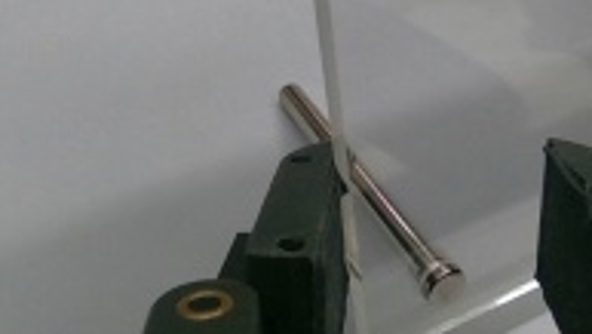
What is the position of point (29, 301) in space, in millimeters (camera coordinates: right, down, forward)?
(-51, 26, 136)

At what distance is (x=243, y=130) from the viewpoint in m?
0.158

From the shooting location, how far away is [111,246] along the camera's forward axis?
0.143m

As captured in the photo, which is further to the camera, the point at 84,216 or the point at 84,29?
the point at 84,29

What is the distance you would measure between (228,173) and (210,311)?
8.2cm

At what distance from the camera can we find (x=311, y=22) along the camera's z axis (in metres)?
0.176

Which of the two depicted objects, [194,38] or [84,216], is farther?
[194,38]

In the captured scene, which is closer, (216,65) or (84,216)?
(84,216)

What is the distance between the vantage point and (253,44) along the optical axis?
17.2cm

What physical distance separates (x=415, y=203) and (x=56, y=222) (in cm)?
7.5

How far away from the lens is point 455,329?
13.0cm

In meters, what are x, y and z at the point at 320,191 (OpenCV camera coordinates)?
(0.003, 0.003, 0.088)

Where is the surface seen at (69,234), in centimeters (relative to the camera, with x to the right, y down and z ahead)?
(-4.6, 1.4, 14.4)

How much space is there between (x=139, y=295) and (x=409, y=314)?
0.054 meters

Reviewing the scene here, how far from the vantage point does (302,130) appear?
0.158 metres

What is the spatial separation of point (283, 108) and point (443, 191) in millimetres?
45

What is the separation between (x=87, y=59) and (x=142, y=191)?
0.040 meters

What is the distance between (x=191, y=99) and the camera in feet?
0.532

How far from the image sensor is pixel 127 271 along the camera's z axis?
0.140 metres

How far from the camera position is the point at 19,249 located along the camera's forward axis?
142 mm

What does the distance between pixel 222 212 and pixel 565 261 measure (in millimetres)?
79
